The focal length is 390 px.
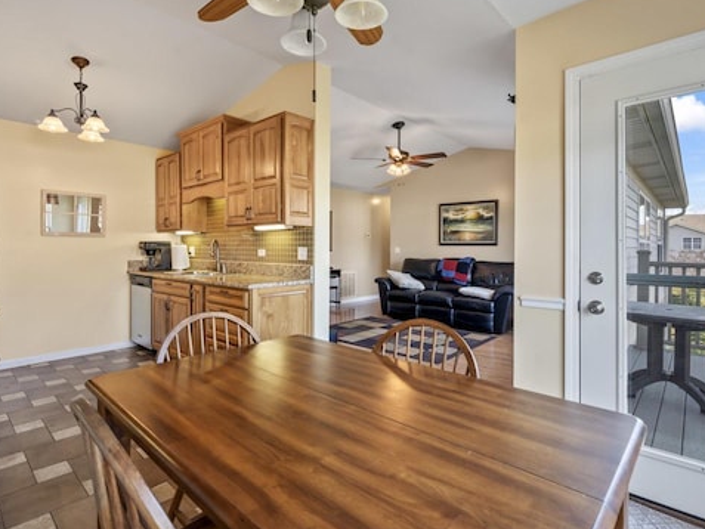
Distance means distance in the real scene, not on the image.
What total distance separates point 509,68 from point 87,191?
4375mm

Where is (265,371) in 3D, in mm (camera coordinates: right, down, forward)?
(-308, 374, 1364)

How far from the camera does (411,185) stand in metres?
7.90

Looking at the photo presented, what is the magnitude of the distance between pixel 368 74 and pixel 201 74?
5.27ft

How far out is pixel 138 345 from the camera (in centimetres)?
459

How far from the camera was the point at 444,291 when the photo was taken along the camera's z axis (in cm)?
622

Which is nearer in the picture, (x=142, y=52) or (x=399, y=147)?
(x=142, y=52)

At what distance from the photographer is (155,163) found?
4742 millimetres

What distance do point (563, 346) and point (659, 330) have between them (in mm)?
422

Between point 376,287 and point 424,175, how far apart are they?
2.91 m

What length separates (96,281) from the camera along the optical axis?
4.36 meters

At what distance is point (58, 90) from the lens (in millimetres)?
3538

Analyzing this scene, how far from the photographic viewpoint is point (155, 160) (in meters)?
4.75

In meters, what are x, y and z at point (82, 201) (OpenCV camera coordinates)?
(-3.02, -0.70, 4.27)

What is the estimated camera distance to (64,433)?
2.54m

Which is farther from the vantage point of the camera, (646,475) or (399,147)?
(399,147)

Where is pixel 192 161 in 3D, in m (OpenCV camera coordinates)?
(-1.75, -1.12, 4.20)

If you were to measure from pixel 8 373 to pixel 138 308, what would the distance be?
1253 mm

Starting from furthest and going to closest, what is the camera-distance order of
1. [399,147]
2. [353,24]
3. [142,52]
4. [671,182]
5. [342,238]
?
[342,238]
[399,147]
[142,52]
[671,182]
[353,24]

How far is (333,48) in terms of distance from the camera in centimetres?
308

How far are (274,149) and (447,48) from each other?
5.17ft

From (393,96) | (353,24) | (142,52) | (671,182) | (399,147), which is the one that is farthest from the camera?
(399,147)

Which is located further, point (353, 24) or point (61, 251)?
point (61, 251)
